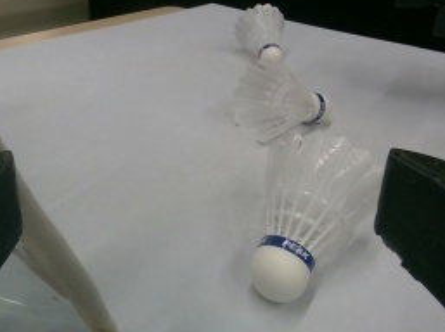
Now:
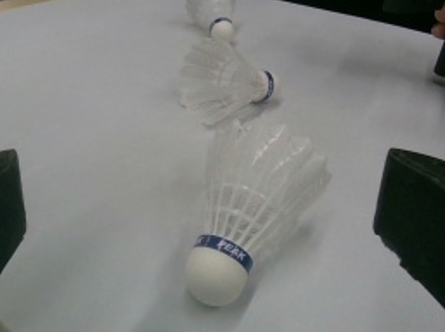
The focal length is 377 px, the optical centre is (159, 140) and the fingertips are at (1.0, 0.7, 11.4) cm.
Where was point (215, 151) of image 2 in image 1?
[276, 161]
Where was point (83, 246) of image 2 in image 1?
[151, 245]
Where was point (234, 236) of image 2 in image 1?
[297, 237]
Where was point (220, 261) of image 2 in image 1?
[285, 259]
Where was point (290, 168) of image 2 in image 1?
[350, 177]
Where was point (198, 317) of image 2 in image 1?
[262, 312]
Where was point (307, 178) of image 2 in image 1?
[366, 188]
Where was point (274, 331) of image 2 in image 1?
[336, 329]
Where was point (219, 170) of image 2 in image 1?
[280, 177]
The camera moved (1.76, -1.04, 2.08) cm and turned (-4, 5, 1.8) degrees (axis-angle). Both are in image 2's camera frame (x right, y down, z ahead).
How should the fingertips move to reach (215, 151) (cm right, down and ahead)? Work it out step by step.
Match in image 1: (276, 161)
Lens distortion: small
With the camera's turn undone = (276, 161) rotated by (4, -5, -1.8) degrees = (241, 131)
Parallax in x = 241 − 215 = 26 px
Pixels from centre = 241 − 159 = 82 px
Depth = (focal length × move right − pixels from centre × move ahead) / parallax = (377 × 1.76 − 82 × 2.08) / 26 = (663.52 − 170.56) / 26 = 492.96 / 26 = 19.0 cm
Right of the camera = (x − centre x) × depth / focal length = (215 − 159) × 19.0 / 377 = 2.8 cm
Down from the camera = (y − centre y) × depth / focal length = (151 − 140) × 19.0 / 377 = 0.6 cm
Offset = (right, down, depth) − fingertips = (2.8, 0.6, 19.0) − (1.0, 0.7, 11.4) = (1.8, -0.1, 7.6) cm
Between the fingers? no
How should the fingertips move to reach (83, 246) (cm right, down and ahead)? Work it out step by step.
Match in image 1: (151, 245)
Lens distortion: small
With the camera's turn undone = (151, 245) rotated by (4, -5, -1.8) degrees = (121, 218)
Parallax in x = 121 − 83 = 38 px
Pixels from centre = 121 − 159 = -38 px
Depth = (focal length × move right − pixels from centre × move ahead) / parallax = (377 × 1.76 − (-38) × 2.08) / 38 = (663.52 − (-79.04)) / 38 = 742.56 / 38 = 19.5 cm
Right of the camera = (x − centre x) × depth / focal length = (83 − 159) × 19.5 / 377 = -3.9 cm
Down from the camera = (y − centre y) × depth / focal length = (246 − 140) × 19.5 / 377 = 5.5 cm
Offset = (right, down, depth) − fingertips = (-3.9, 5.5, 19.5) − (1.0, 0.7, 11.4) = (-4.9, 4.8, 8.1) cm
Between the fingers? no
